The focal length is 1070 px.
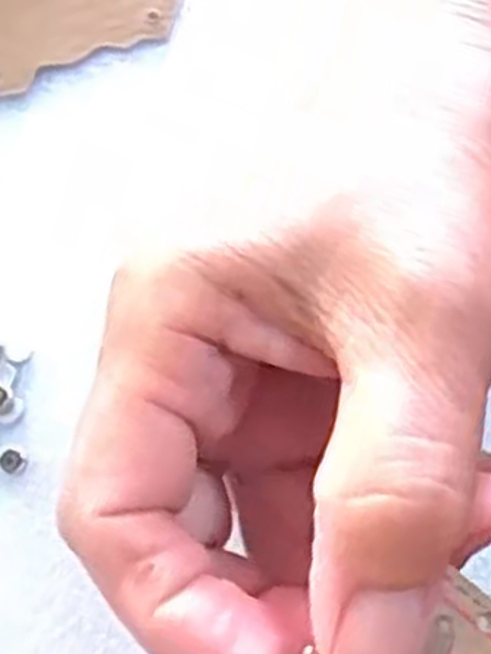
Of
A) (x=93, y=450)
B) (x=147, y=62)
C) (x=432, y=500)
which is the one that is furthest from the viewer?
(x=147, y=62)

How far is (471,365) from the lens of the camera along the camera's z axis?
0.164 meters

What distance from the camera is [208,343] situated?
7.02 inches

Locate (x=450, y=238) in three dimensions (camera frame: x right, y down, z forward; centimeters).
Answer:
(3.2, -1.4, 16.8)

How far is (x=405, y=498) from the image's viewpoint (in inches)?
6.14

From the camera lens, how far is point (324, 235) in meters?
0.173

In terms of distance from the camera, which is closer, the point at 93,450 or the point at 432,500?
the point at 432,500

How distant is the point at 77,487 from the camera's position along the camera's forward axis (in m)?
0.178

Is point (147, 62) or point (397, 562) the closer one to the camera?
point (397, 562)

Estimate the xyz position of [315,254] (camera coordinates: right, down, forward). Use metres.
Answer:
(0.011, -0.012, 0.174)

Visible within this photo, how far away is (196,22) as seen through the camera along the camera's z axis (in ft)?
0.892

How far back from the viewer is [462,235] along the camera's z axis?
6.65 inches

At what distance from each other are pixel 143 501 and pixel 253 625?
0.027m

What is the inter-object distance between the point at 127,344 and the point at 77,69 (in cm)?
12.1

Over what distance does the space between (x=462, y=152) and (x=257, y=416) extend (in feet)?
0.213

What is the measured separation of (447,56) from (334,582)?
0.303 feet

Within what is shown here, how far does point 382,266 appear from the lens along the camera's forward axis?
0.168 meters

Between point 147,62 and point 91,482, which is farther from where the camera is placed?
point 147,62

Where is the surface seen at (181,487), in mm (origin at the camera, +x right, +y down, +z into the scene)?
(-11, 27, 180)

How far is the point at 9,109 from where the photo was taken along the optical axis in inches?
10.88

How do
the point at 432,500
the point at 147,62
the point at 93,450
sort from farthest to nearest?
the point at 147,62 > the point at 93,450 > the point at 432,500
